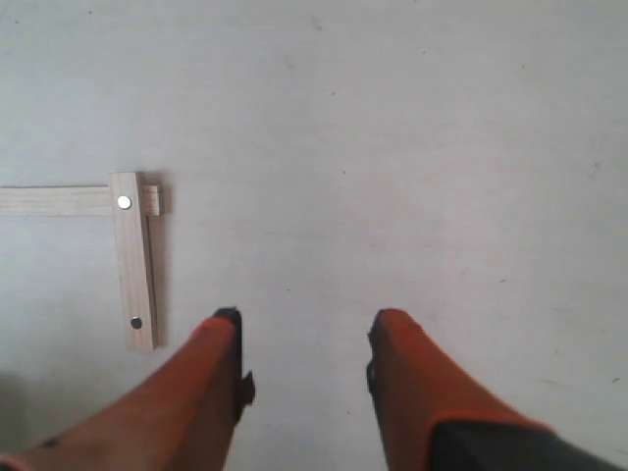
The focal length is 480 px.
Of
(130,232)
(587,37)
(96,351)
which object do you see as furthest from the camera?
(96,351)

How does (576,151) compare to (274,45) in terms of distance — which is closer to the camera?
(576,151)

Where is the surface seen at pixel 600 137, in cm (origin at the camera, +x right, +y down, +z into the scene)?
(15.2, -4.1, 25.8)

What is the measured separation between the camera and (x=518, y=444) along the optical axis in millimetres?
65

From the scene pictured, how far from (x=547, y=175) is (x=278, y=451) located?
22.7cm

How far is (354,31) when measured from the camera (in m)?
0.273

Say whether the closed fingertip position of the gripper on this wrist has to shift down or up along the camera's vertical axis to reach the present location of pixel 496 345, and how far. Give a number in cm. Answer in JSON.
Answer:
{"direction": "down", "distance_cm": 4.2}

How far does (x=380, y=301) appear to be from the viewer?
0.930ft

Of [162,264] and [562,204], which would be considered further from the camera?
[162,264]

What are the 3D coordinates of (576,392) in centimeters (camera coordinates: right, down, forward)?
(14.6, 9.8, 27.0)

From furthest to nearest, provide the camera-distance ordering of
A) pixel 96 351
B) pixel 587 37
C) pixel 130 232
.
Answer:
pixel 96 351, pixel 130 232, pixel 587 37

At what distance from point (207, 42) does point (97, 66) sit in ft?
0.234

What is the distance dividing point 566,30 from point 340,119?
0.126m

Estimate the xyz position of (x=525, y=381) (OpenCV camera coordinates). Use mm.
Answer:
(119, 93, 274)

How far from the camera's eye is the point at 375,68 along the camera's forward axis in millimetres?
273

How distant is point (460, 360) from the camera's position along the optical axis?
0.279 metres

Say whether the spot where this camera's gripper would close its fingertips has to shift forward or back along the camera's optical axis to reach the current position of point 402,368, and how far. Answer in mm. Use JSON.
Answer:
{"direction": "back", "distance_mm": 28}

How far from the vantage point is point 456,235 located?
0.897 feet

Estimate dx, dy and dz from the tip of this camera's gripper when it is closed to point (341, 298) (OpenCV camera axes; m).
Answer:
(0.018, 0.018, 0.167)

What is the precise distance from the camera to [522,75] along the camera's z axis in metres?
0.261

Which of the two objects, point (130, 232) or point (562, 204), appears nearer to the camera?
point (562, 204)

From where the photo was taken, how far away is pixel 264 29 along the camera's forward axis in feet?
0.922

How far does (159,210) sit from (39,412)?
0.165 metres

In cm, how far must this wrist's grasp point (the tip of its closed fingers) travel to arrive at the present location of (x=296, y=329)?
17.7

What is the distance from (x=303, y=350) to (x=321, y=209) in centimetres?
8.7

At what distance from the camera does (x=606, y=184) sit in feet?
0.850

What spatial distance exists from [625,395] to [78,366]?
32.7 cm
